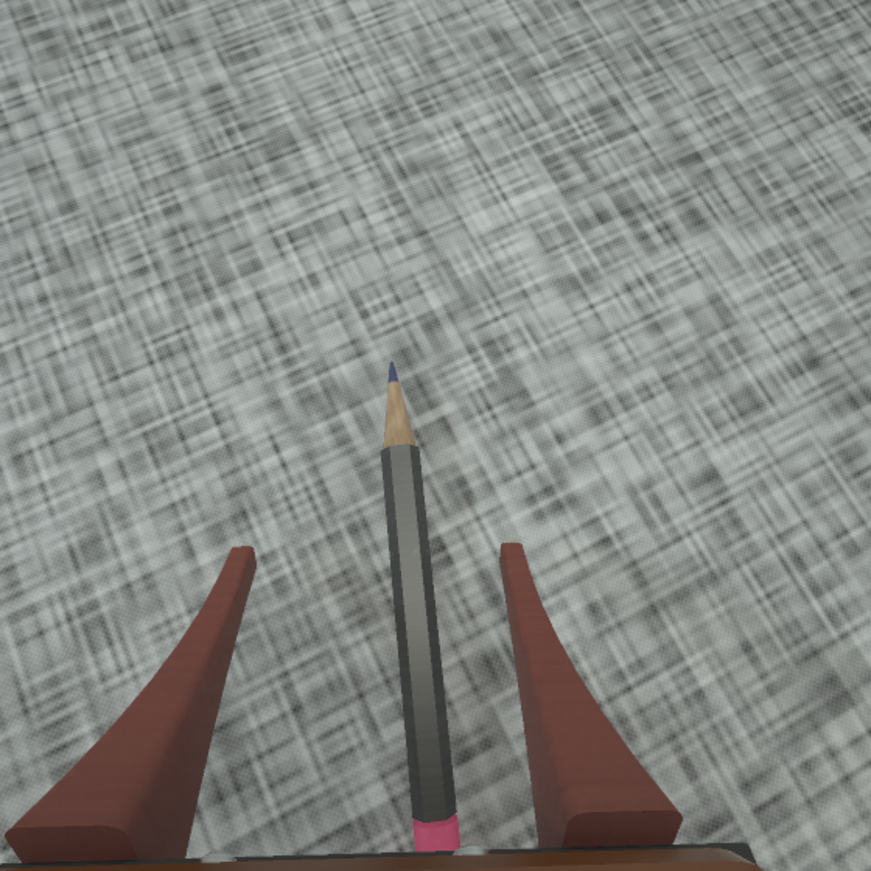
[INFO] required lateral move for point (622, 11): right
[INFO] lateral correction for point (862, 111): right
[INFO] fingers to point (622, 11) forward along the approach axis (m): 0.147
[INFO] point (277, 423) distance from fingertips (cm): 5.0
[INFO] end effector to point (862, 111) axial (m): 0.117
